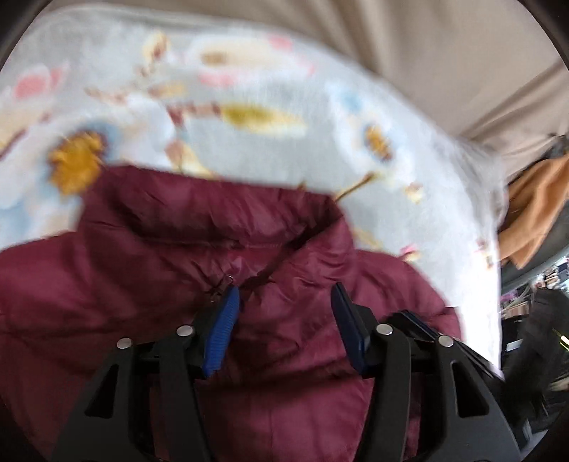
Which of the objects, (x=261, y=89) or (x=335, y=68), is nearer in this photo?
(x=261, y=89)

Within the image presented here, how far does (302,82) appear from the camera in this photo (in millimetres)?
179

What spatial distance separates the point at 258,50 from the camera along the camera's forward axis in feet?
0.558

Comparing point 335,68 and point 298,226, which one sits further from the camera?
point 335,68

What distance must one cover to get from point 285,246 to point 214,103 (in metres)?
0.126

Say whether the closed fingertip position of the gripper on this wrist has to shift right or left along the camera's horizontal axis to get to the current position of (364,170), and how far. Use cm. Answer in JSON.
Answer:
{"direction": "right", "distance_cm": 7.6}

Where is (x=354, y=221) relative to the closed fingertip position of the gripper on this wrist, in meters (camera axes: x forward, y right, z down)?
(0.050, 0.060, -0.045)

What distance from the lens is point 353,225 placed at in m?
0.179

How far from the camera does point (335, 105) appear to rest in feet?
0.616

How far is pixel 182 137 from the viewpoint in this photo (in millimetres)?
134

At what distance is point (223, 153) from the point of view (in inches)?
5.65

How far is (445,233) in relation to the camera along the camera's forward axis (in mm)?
260

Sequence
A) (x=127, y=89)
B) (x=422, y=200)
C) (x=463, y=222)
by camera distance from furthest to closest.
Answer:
(x=463, y=222)
(x=422, y=200)
(x=127, y=89)

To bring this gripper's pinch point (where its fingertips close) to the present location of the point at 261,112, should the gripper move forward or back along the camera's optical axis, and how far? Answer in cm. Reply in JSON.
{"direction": "forward", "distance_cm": 2.7}

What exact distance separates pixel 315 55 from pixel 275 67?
3.07 inches

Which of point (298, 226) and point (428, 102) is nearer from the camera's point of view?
point (298, 226)

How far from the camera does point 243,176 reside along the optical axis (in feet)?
0.483

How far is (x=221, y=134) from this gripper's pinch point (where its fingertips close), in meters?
0.119

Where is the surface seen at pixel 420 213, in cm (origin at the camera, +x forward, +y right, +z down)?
(23.4, 17.0, -2.6)

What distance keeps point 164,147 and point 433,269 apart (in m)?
0.312

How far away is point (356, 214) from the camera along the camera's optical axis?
18.2 centimetres

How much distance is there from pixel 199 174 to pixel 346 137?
0.136 meters

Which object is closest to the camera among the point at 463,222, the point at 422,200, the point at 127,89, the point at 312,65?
the point at 127,89

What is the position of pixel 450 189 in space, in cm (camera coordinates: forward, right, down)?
(29.8, 29.2, -7.8)

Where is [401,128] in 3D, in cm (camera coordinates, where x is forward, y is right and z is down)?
(24.8, 16.5, -14.8)

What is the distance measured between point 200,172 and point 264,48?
0.171 meters

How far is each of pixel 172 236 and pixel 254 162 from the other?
0.077 metres
